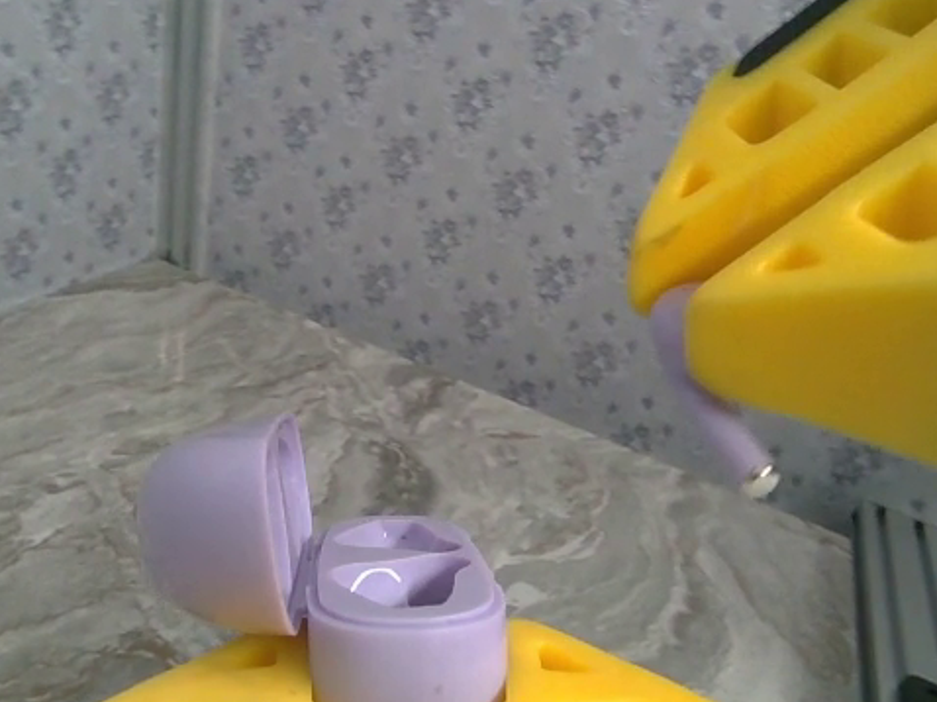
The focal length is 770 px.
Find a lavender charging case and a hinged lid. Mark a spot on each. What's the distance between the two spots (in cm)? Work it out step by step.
Lavender charging case: pixel (394, 597), depth ≈ 7.8 cm
Hinged lid: pixel (224, 495), depth ≈ 7.2 cm
Gap in the image plane ≈ 1.9 cm
Depth gap = 7.8 - 7.2 = 0.6 cm
Total distance = sqrt(gap in the image plane^2 + depth gap^2) = sqrt(1.9^2 + 0.6^2) = 2.0 cm
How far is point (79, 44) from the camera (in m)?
0.685
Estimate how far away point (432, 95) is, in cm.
71.7
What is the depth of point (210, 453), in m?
0.074
